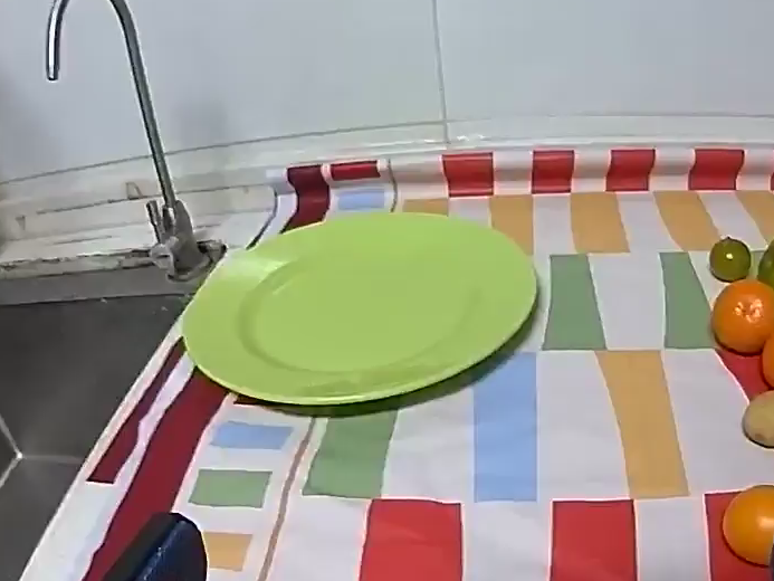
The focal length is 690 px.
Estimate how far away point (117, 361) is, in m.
0.54
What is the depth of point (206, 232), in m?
0.57
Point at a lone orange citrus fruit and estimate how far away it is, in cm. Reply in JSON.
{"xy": [760, 523], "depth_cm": 24.6}
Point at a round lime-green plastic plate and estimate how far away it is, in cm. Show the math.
Pixel: (360, 308)
Edges: (182, 342), (535, 272)
Size in the image = √((535 − 182)² + (342 − 272)²) = 360 px
True size ≈ 22.1 cm
Distance = focal length × true size ÷ size in the image = 690 × 22.1 ÷ 360 = 42.4 cm
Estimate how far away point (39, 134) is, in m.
0.57
